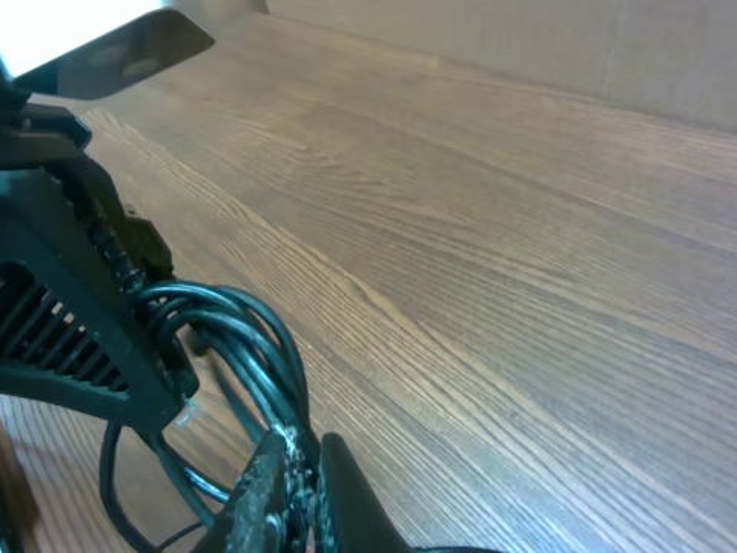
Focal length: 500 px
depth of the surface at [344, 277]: 507 millimetres.
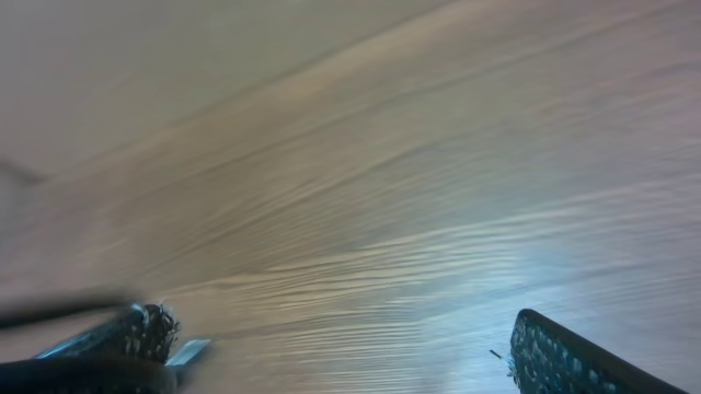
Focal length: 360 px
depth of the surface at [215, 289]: 488 millimetres.
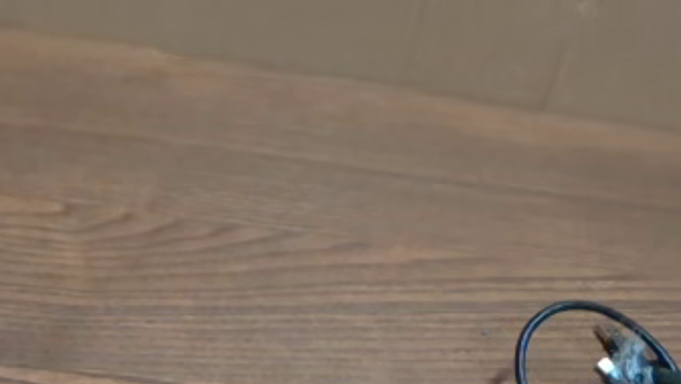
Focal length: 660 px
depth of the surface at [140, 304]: 329 millimetres.
